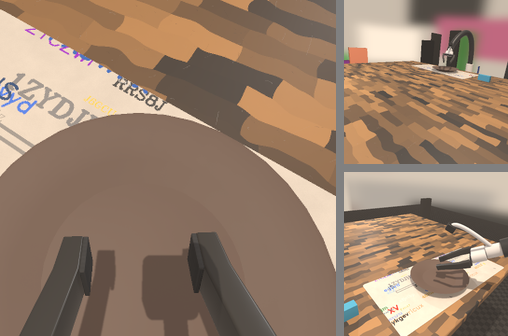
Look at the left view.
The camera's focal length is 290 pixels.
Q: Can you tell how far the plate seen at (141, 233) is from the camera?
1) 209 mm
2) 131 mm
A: 1)
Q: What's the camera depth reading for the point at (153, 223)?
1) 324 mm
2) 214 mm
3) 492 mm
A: 2)
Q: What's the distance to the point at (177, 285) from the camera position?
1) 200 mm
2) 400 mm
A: 1)
